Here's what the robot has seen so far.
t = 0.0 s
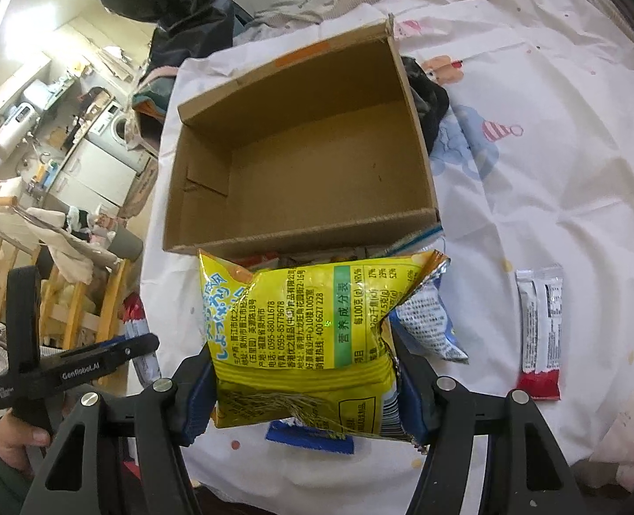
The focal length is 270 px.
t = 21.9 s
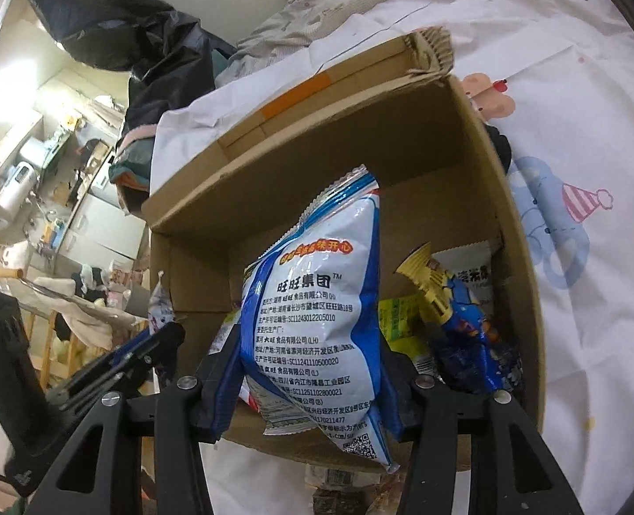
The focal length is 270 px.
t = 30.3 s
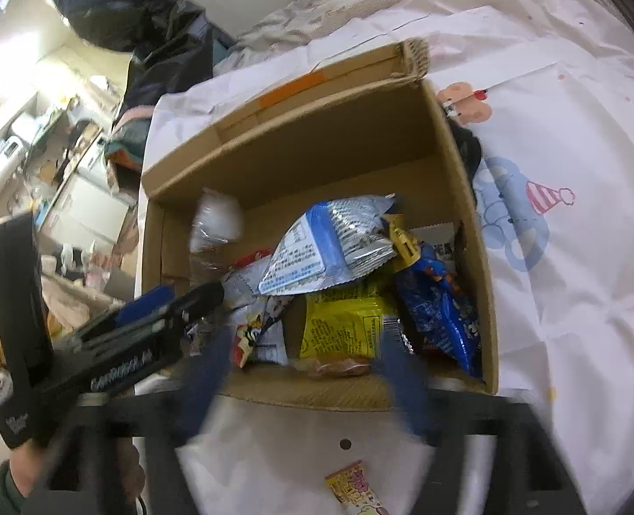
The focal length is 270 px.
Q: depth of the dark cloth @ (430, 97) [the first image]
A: around 27.7 cm
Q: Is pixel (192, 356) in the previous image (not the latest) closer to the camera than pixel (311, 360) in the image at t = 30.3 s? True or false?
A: false
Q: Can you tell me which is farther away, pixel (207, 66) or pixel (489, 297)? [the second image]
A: pixel (207, 66)
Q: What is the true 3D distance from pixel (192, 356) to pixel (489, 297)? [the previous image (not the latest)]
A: around 26.8 cm
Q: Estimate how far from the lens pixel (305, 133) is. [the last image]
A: around 18.5 cm
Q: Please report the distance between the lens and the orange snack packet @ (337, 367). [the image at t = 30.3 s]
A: around 18.9 cm
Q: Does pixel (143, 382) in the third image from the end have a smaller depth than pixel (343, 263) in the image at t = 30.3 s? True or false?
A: false
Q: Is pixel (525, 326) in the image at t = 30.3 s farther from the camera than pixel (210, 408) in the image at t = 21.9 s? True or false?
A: true
